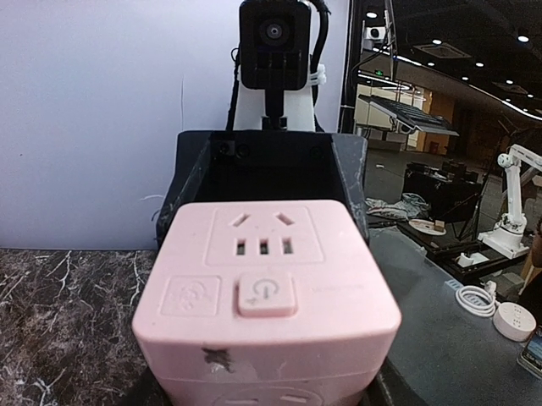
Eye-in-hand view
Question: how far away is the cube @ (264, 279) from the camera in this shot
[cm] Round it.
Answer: 6cm

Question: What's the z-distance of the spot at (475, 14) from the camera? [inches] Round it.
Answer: 104in

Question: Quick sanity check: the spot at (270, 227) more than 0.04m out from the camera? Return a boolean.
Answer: True

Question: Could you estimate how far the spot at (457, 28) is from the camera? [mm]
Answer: 3149mm

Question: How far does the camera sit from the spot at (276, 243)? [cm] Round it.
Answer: 8cm

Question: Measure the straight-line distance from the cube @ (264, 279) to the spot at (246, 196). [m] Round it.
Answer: 0.12m

